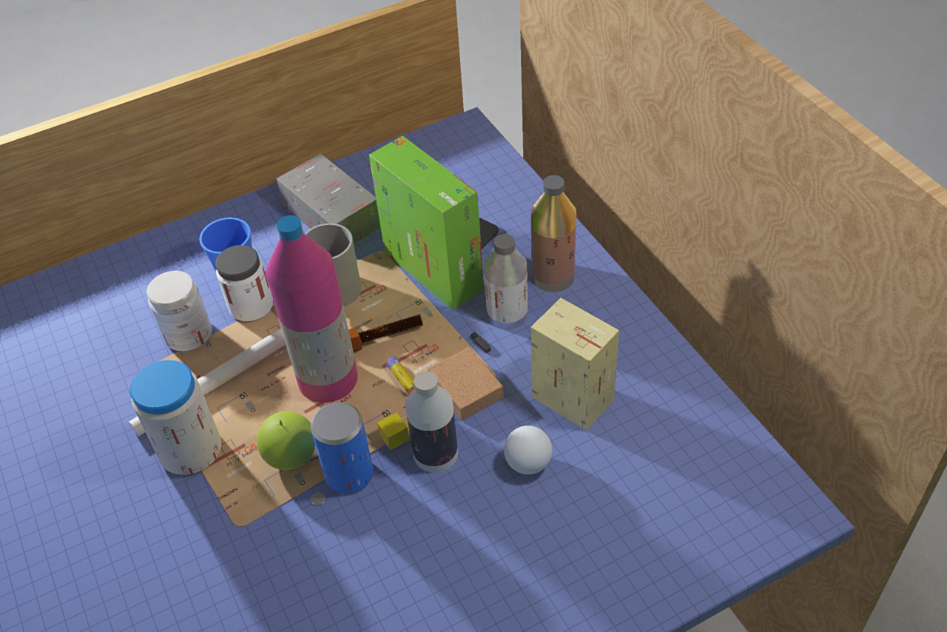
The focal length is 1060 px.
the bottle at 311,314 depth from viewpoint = 4.5 feet
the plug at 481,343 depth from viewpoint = 5.1 feet
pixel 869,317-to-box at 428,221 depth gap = 0.7 feet
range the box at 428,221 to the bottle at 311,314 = 0.8 feet
